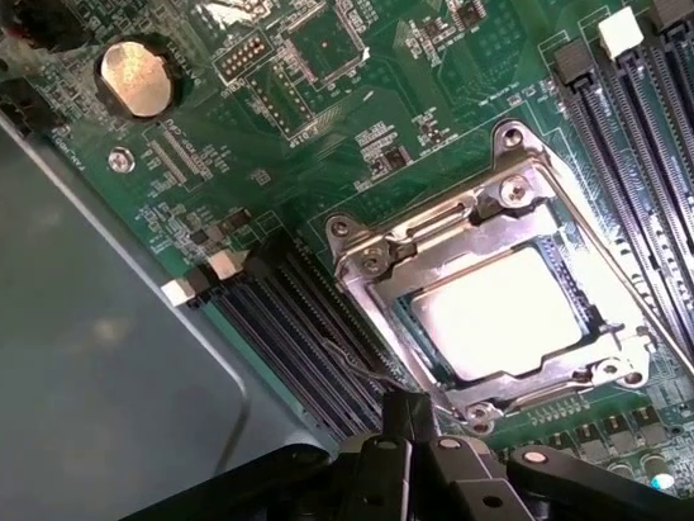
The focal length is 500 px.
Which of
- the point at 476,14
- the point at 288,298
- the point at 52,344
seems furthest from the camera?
the point at 288,298

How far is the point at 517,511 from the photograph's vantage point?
0.077 meters

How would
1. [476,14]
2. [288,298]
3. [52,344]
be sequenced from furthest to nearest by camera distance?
[288,298] → [52,344] → [476,14]

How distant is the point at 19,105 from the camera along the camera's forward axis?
14.3 centimetres

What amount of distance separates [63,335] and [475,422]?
0.137 metres

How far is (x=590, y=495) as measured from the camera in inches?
3.29

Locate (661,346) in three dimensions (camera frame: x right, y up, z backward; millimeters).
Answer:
(102, -28, -156)

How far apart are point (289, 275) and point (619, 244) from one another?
0.101m

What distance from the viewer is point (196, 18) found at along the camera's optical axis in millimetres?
131

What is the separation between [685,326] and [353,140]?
11.7 centimetres

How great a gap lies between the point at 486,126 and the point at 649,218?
52mm

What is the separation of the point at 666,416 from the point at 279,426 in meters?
0.142

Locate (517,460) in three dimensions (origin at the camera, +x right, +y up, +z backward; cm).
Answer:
(3.3, -3.9, -9.5)

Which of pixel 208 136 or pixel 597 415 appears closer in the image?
pixel 208 136

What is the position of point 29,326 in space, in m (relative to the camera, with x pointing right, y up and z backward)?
(-0.086, -0.018, -0.138)

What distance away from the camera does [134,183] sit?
0.160m

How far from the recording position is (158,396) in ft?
0.510

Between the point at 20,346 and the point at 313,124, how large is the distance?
0.325 feet

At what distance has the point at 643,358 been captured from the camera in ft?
0.520

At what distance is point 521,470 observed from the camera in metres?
0.093

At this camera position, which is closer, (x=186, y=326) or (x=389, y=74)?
(x=389, y=74)

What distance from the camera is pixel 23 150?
0.493 feet

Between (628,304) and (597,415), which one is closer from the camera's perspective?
(628,304)
